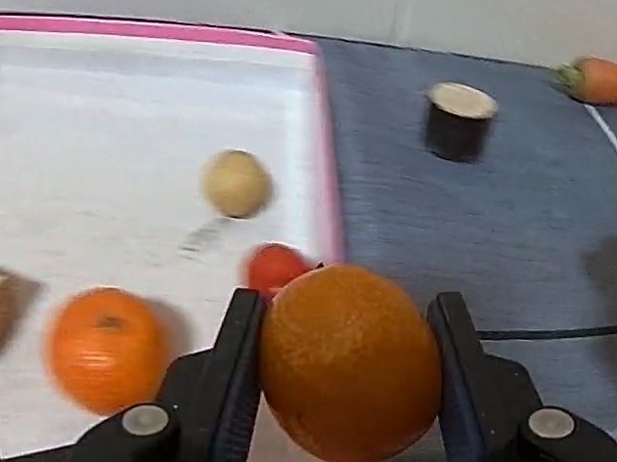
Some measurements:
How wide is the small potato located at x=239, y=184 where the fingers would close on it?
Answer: About 1.1 inches
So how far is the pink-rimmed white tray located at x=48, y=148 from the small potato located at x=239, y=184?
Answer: About 3.8 inches
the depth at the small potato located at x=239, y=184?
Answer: About 9.0 inches
